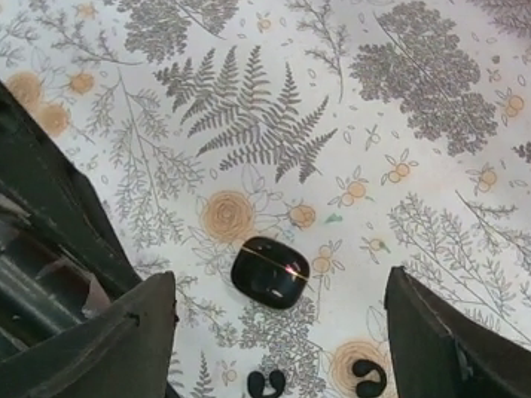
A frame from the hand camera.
Query: Work out how far the gripper fingertips are from the tiny black earbud near 277,379. [millimetres] Reply in plain English.
Result: About 277 mm.
